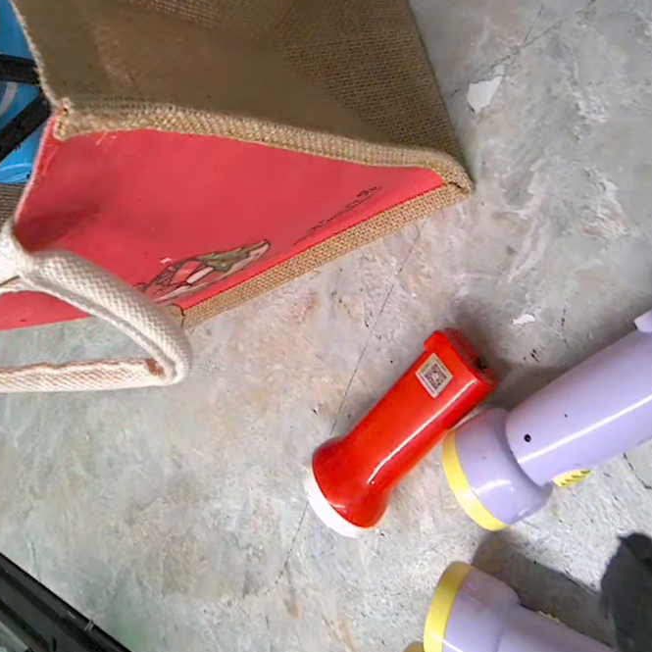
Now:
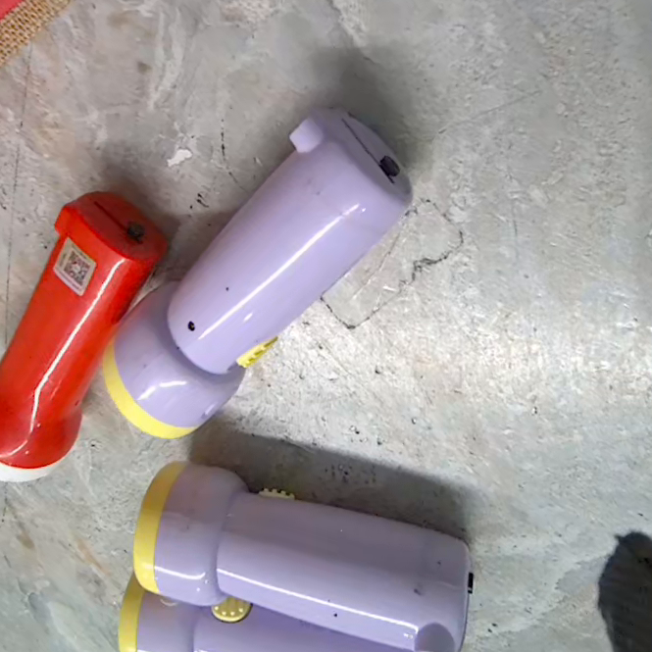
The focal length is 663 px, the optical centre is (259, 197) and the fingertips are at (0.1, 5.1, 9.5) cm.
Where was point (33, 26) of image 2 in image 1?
[434, 207]
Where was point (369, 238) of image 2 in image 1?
out of view
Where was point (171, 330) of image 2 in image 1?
[507, 438]
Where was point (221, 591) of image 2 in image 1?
out of view
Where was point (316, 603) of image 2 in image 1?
out of view
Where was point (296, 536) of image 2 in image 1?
[573, 651]
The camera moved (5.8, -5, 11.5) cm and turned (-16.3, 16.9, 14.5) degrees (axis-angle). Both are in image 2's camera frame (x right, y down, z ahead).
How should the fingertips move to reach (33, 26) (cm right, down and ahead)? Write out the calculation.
Same point in image 1: (434, 207)
Lens distortion: small
Corrected for the turn = (434, 207) rotated by (16.3, -16.9, -14.5) degrees = (211, -3)
Shift in x = 211 - 33 = 178 px
Pixels from centre = 211 - 259 = -48 px
Depth = (focal length * move right - pixels from centre * move ahead) / shift = (663 * 5.8 - (-48) * 11.5) / 178 = (3845.4 - (-552)) / 178 = 4397.4 / 178 = 24.7 cm
Right of the camera ~ -8.4 cm
Down from the camera ~ -5.9 cm
From the fingertips = (right, down, depth) - fingertips = (-8.4, -5.9, 24.7) - (0.1, 5.1, 9.5) = (-8.5, -11.0, 15.2) cm
Between the fingers? no
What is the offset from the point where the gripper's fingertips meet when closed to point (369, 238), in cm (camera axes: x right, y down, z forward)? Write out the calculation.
Same point in image 1: out of view, so can't triangulate
Depth ~ 19.1 cm
Right of the camera = (x - centre x) * depth / focal length = (369 - 259) * 19.1 / 663 = 3.2 cm
Down from the camera = (y - centre y) * depth / focal length = (238 - 197) * 19.1 / 663 = 1.2 cm
From the fingertips = (right, down, depth) - fingertips = (3.2, 1.2, 19.1) - (0.1, 5.1, 9.5) = (3.1, -3.9, 9.6) cm
Between the fingers? no
